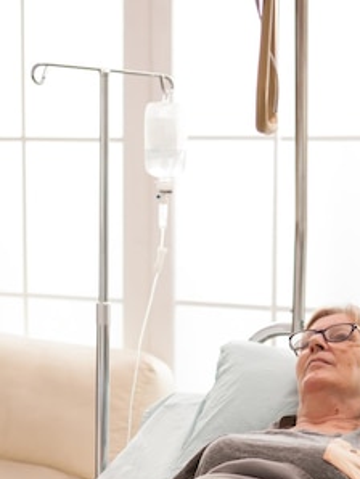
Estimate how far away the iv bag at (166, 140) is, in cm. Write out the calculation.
Endpoints: (166, 96), (165, 184)
Real span ≈ 18.0 cm
Apparent span = sqrt((166 - 165)^2 + (184 - 96)^2) = 88 px
Focal length ≈ 1310 px
Distance from the camera = focal length * real span / apparent span = 1310 * 18.0 / 88 = 268.0 cm
